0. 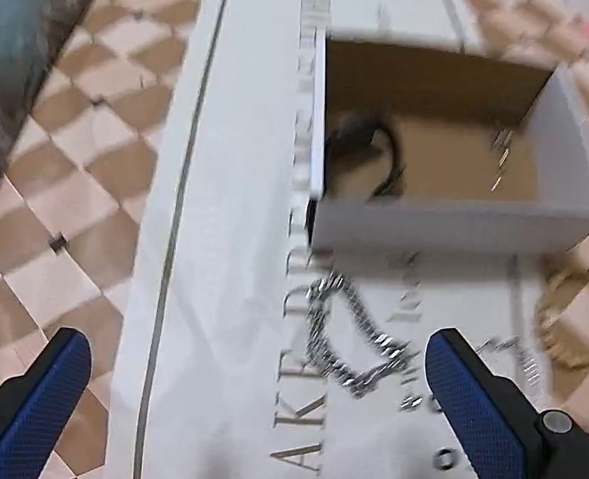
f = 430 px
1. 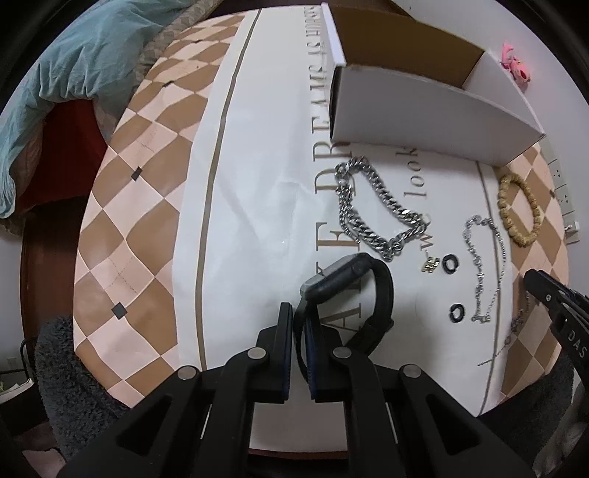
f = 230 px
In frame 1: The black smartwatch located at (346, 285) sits 11.1 centimetres from the camera.
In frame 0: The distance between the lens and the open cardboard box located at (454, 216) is 21.0 centimetres.
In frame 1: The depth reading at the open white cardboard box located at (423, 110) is 10.4 centimetres.
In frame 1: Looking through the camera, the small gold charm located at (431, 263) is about 13.4 centimetres away.
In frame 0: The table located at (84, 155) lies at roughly 28.8 centimetres from the camera.
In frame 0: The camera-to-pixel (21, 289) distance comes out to 24.5 centimetres.
